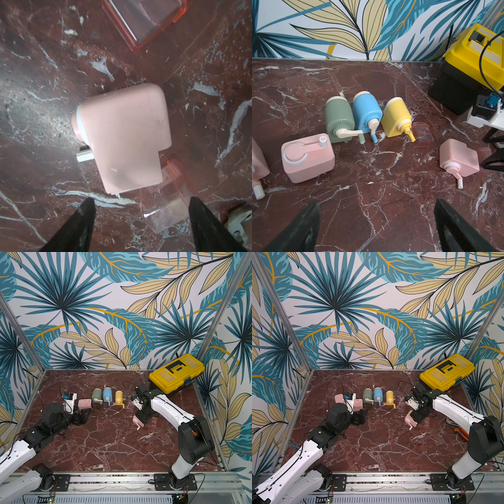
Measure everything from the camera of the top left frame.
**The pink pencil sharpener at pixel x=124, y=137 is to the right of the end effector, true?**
nope

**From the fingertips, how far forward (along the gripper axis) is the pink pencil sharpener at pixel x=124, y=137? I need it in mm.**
28 mm

